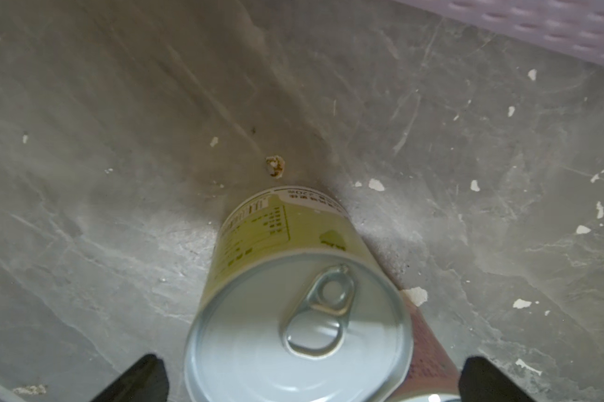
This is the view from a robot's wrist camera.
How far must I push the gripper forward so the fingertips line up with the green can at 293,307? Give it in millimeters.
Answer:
Around 11 mm
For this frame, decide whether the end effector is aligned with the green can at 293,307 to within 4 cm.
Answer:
Yes
